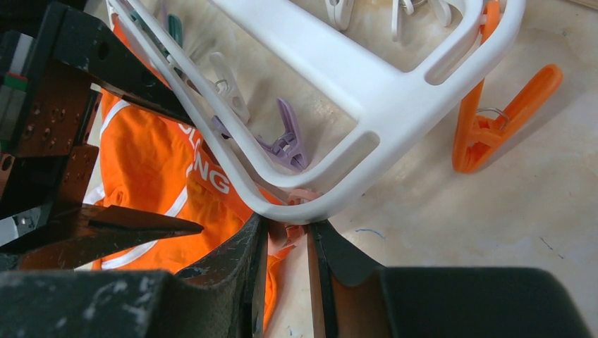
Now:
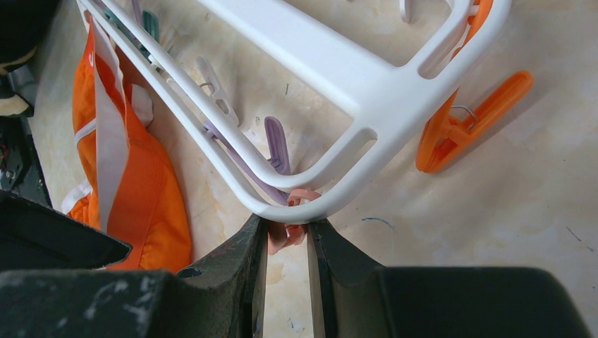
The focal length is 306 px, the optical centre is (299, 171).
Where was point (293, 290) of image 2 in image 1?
[291, 298]
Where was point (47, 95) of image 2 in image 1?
hidden
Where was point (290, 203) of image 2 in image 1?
moved
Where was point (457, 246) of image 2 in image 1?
[442, 255]
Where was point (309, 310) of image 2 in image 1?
[307, 317]
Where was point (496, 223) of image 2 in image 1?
[477, 234]
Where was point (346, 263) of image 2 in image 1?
on the gripper
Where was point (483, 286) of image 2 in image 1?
on the gripper
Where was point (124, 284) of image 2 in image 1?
on the gripper
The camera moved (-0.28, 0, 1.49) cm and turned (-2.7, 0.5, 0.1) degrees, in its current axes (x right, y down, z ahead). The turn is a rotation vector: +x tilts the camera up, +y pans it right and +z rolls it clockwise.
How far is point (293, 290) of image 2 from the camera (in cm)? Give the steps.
Match in image 1: (291, 298)
Lens distortion: small
With the camera's turn undone = (291, 298) rotated by (2.7, -0.5, -0.1) degrees = (289, 281)
Disparity in y = 281 - 290 = -9 px, too small to triangulate
Depth by eye ≈ 20.2 cm
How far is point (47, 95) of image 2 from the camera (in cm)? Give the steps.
Match in image 1: hidden, so can't triangulate
Depth by eye ≈ 41.2 cm
